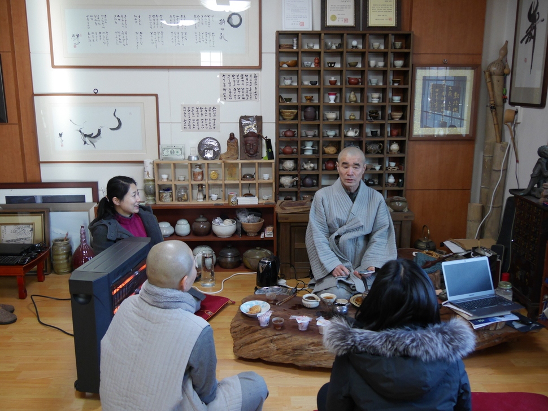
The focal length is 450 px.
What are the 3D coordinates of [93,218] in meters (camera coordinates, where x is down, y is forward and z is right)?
(0.13, 4.41, -1.78)

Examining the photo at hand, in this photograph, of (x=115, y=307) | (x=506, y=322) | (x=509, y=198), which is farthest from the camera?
(x=509, y=198)

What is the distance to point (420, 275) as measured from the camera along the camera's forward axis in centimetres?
142

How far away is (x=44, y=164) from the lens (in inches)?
175

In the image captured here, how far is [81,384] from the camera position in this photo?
246cm

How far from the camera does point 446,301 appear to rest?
2943 millimetres

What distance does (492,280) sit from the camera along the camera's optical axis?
10.1ft

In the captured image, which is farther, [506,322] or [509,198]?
[509,198]

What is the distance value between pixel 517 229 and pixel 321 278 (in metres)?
1.65

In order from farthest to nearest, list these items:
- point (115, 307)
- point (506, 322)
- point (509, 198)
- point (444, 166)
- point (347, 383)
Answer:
point (444, 166) → point (509, 198) → point (506, 322) → point (115, 307) → point (347, 383)

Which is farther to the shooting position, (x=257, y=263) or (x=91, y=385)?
(x=257, y=263)

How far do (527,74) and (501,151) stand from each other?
0.71 meters

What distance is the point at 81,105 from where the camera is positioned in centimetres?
433

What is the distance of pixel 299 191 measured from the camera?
14.7 feet

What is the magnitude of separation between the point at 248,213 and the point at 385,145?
1.51 m

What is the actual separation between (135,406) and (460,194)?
3.91 m

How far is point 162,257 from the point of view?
1.62 m

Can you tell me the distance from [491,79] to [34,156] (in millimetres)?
4507

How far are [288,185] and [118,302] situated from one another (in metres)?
2.38

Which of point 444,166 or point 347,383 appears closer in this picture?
point 347,383

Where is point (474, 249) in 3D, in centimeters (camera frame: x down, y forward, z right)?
(34, 353, 158)

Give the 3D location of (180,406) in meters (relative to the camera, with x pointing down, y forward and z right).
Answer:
(0.74, 1.66, -0.35)

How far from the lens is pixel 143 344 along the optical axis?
1.61 m
